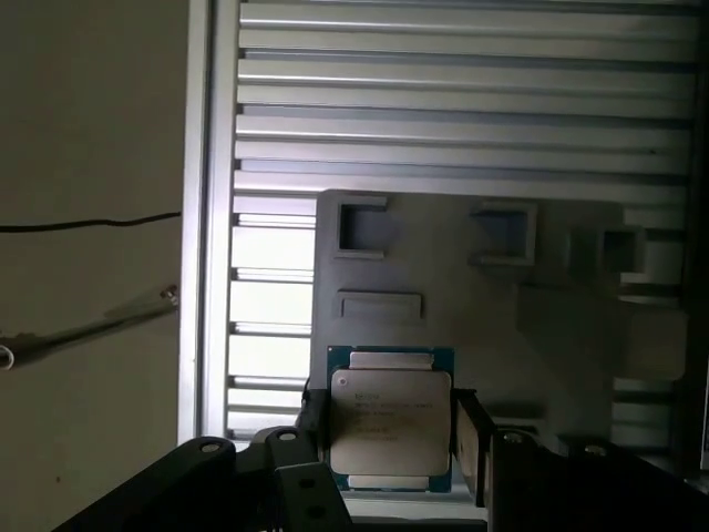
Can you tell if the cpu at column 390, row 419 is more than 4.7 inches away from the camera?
Yes.
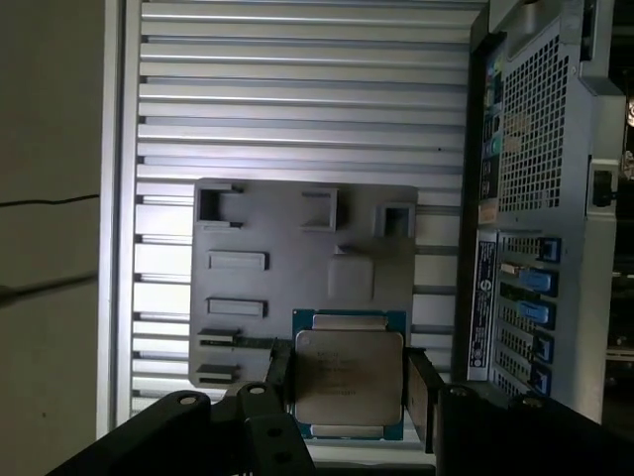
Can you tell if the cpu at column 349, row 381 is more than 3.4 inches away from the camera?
Yes.
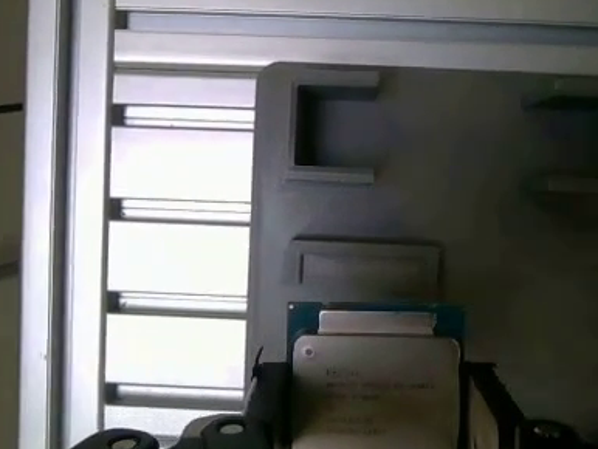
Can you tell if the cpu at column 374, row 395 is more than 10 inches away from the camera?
No.
